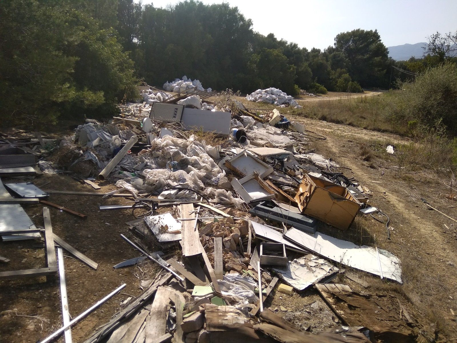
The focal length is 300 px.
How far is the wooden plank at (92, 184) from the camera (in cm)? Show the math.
Edges: (84, 179), (99, 189)
Physical size ≈ 33.1 cm
Size in pixels = √((99 − 84)² + (189 − 179)²) = 18 px
Depth = focal length × physical size / size in pixels = 300 × 33.1 / 18 = 551.7 cm
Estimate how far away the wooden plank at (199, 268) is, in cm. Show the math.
Edges: (191, 256), (204, 284)
Physical size ≈ 37.4 cm
Size in pixels = √((204 − 191)² + (284 − 256)²) = 31 px
Depth = focal length × physical size / size in pixels = 300 × 37.4 / 31 = 361.9 cm
